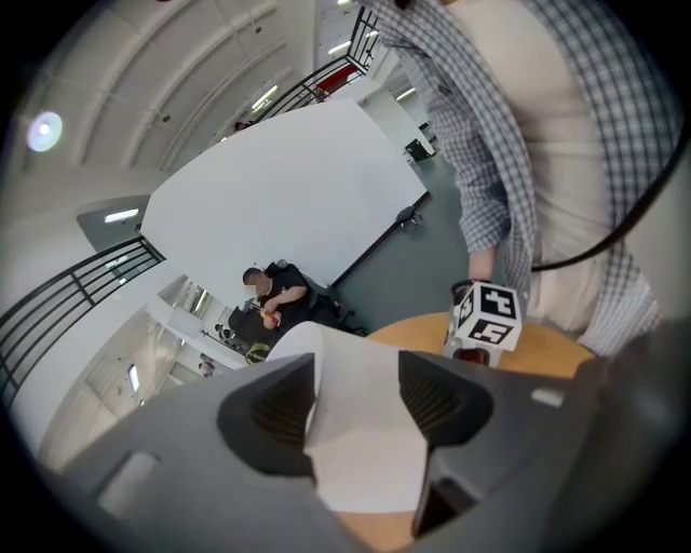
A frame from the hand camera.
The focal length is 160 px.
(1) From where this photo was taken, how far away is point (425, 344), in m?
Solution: 0.379 metres
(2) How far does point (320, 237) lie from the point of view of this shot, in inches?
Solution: 85.5 inches
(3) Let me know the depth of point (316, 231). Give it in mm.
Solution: 2135 millimetres
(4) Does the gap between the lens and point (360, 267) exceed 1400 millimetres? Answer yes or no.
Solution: Yes
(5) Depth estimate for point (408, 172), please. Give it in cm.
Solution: 205.9 centimetres
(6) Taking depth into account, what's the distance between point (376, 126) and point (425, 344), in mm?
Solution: 2559 millimetres
